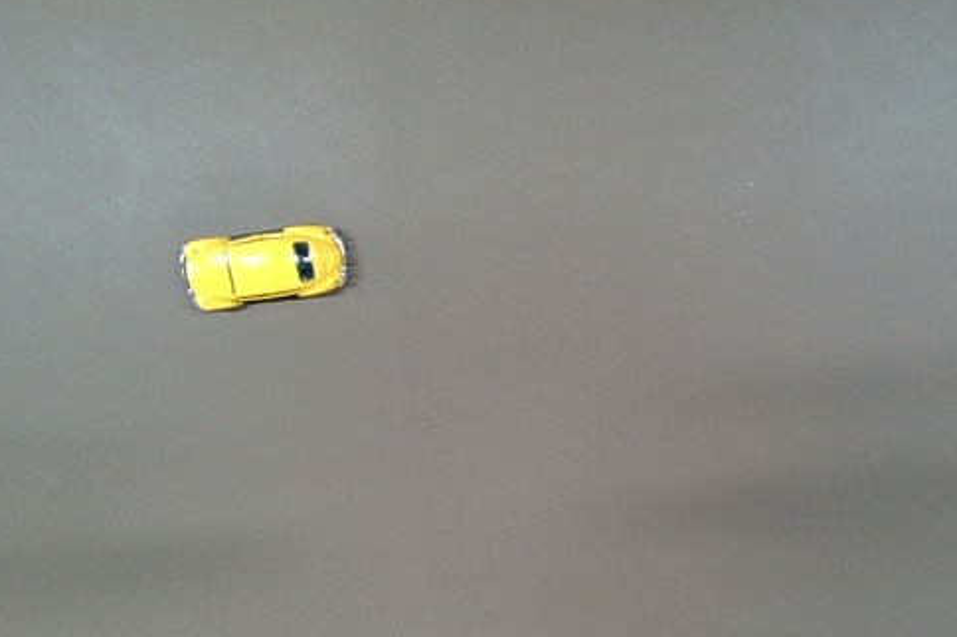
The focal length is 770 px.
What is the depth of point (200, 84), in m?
0.498
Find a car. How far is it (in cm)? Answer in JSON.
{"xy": [289, 262], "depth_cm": 49.4}
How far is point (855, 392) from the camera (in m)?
0.546
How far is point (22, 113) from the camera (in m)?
0.503
